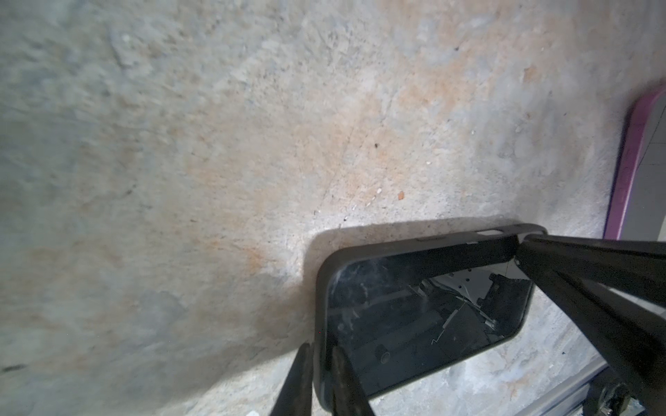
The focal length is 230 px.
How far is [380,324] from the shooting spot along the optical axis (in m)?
0.10

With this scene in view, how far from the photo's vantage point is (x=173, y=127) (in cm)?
6.9

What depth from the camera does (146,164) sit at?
0.226 feet

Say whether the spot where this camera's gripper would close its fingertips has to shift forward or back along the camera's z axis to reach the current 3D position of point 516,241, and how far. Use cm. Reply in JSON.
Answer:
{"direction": "forward", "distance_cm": 3.3}

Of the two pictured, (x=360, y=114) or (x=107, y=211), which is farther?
(x=360, y=114)

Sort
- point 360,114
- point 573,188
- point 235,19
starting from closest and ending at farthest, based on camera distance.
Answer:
point 235,19
point 360,114
point 573,188

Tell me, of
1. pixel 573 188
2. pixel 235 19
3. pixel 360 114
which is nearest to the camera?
pixel 235 19

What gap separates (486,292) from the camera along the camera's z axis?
131 millimetres

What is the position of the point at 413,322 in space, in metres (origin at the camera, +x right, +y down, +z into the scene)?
(0.045, 0.046, 0.114)

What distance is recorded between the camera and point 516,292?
0.468 ft

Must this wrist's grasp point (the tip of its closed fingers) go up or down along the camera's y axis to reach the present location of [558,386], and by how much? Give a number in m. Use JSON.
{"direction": "down", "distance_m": 0.102}

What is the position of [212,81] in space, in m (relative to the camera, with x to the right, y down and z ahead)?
(-0.033, -0.039, 0.070)

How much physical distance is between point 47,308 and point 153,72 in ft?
0.23

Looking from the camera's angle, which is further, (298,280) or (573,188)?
(573,188)

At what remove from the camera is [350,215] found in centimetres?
9.8

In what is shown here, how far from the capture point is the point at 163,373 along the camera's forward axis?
0.09m

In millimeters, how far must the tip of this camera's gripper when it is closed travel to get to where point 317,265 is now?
34

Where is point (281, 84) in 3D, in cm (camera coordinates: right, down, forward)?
(-1.3, -4.2, 7.6)

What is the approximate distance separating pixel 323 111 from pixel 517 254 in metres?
0.13

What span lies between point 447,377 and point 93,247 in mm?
198

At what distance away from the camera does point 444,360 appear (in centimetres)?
13.2

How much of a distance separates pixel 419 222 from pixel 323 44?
81mm

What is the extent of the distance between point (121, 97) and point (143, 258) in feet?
0.14

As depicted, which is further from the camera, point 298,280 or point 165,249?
point 298,280

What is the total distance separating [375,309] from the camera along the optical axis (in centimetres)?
10.1

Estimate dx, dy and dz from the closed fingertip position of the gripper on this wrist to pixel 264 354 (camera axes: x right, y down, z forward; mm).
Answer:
(-24, 2, 5)

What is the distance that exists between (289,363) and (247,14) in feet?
0.40
